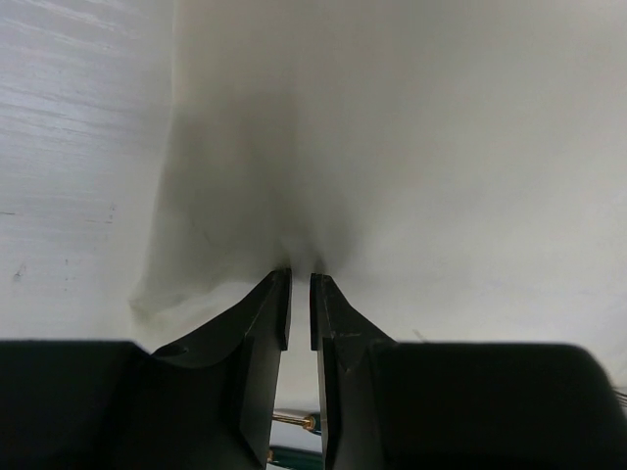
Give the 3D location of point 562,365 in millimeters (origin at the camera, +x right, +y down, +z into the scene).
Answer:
(21, 11, 33)

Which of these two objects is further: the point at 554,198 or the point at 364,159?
the point at 554,198

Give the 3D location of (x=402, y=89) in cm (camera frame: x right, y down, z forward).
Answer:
(2.4, -4.0, 10.4)

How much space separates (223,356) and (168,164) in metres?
0.059

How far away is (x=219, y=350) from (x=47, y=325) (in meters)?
0.102

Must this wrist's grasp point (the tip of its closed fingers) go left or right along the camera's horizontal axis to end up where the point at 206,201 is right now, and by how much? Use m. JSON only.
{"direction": "left", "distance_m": 0.027}

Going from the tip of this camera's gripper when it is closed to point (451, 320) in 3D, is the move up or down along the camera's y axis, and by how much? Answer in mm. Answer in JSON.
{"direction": "down", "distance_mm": 26}

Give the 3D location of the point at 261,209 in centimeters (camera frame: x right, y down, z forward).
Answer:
(-1.7, -0.9, 12.3)

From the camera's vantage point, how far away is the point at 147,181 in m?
0.109

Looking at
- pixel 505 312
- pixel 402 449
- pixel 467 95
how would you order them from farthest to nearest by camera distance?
pixel 505 312, pixel 467 95, pixel 402 449

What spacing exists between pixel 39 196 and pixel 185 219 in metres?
0.039

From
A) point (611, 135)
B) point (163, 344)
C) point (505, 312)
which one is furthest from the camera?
point (505, 312)

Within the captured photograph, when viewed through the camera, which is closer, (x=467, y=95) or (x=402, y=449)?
(x=402, y=449)

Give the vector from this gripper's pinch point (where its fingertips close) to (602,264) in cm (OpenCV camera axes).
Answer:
(15.0, -0.4, 4.0)

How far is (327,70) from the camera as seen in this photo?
0.097 metres

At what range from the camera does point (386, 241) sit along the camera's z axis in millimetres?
145

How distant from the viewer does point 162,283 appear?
0.450ft

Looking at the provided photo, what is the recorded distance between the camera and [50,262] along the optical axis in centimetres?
12.1

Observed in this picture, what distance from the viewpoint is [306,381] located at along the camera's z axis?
21.1cm

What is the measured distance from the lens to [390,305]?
0.176 metres

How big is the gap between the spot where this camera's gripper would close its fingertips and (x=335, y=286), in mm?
28

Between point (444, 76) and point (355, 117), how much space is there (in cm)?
2.6

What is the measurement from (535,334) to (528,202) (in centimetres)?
12.1

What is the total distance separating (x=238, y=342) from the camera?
0.083 metres

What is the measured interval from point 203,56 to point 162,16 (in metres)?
0.011

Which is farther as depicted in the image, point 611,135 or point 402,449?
point 611,135

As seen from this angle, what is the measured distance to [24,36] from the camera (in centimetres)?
8.0
